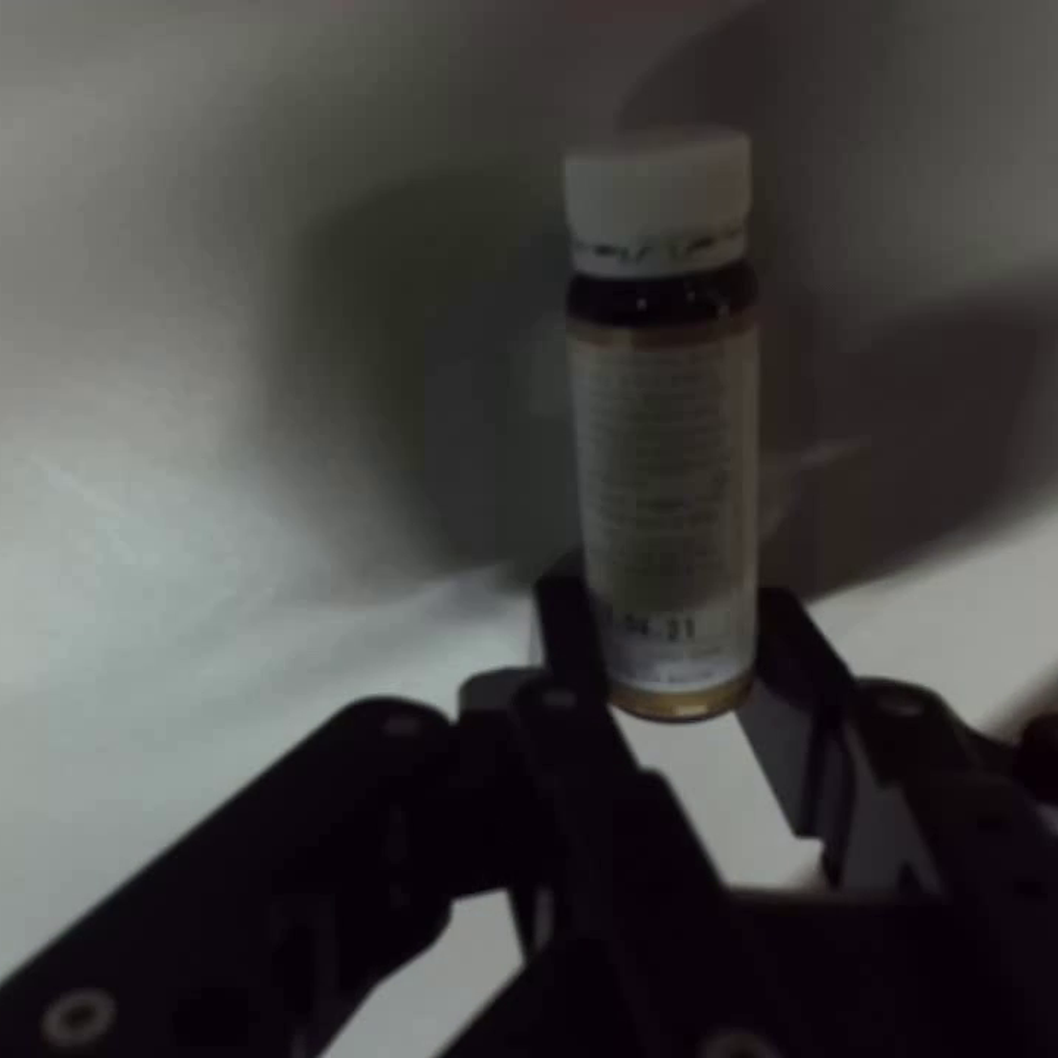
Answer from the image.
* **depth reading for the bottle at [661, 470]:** 0.135 metres
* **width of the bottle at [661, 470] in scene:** 0.024 metres
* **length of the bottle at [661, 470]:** 0.077 metres
